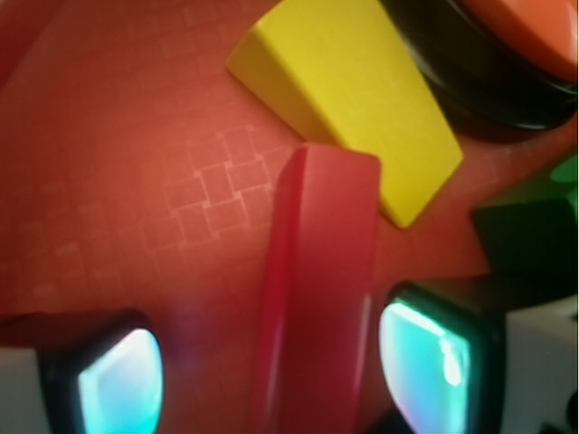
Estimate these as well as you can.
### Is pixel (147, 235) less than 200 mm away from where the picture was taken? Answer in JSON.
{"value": true}

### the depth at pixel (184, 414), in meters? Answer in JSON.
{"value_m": 0.072}

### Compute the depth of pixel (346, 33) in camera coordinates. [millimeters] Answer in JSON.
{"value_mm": 64}

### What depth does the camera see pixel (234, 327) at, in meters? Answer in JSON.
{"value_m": 0.075}

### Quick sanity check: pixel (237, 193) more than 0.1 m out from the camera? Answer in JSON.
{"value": false}

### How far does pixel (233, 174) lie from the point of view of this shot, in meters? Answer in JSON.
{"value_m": 0.078}

